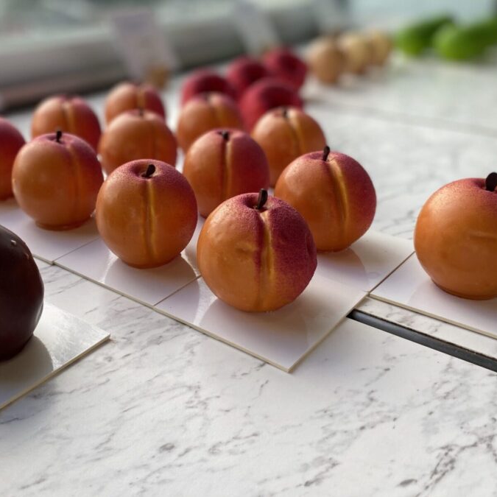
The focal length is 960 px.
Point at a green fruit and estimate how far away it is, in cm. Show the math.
Location: (419, 35)
Edges: (398, 48), (450, 16)
Size in pixels = √((450 − 398)² + (48 − 16)²) = 61 px
Physical size ≈ 6.9 cm
Depth = focal length × physical size ÷ size in pixels = 960 × 6.9 ÷ 61 = 108.6 cm
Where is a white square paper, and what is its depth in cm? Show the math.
Location: (267, 327)
Edges: (155, 308), (343, 319)
Size in pixels = √((343 − 155)² + (319 − 308)²) = 188 px
Physical size ≈ 9.1 cm
Depth = focal length × physical size ÷ size in pixels = 960 × 9.1 ÷ 188 = 46.5 cm
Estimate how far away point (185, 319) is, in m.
0.465
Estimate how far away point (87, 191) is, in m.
0.545
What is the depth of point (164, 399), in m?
0.418
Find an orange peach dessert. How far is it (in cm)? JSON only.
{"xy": [478, 238], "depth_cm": 45.6}
